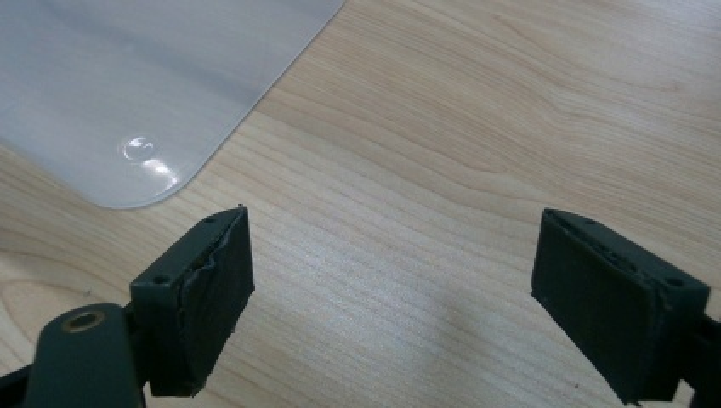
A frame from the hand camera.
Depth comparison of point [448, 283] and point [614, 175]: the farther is point [614, 175].
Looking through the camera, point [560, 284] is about 0.09 meters away.
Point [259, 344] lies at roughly 0.12 meters from the camera.
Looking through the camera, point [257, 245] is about 0.14 meters away.
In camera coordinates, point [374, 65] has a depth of 0.18 meters.
